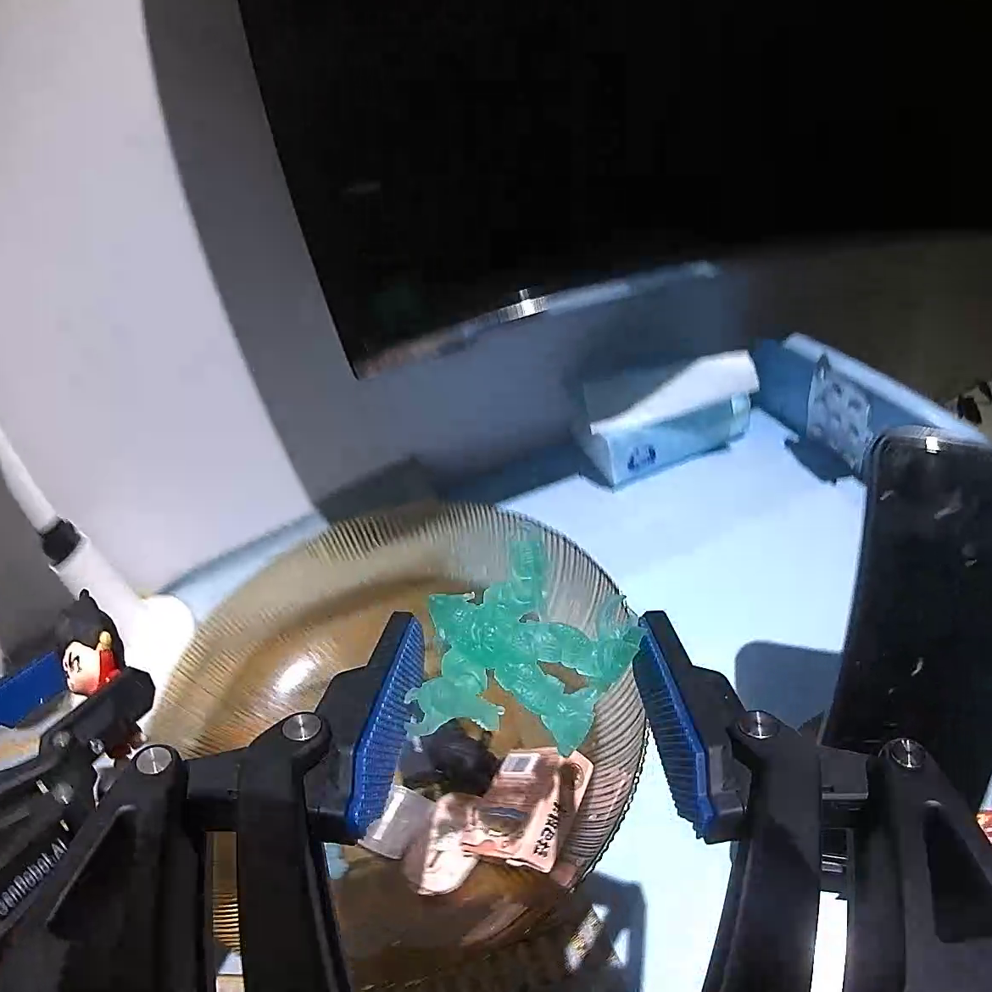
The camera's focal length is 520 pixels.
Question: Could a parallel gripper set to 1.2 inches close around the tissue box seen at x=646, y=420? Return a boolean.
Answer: false

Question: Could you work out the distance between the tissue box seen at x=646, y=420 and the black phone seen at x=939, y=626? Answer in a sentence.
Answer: It comes to 10.7 inches.

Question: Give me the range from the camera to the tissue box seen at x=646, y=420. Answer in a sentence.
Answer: It's roughly 15.0 inches from the lens.

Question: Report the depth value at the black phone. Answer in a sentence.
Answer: The camera is 5.1 inches from the black phone.

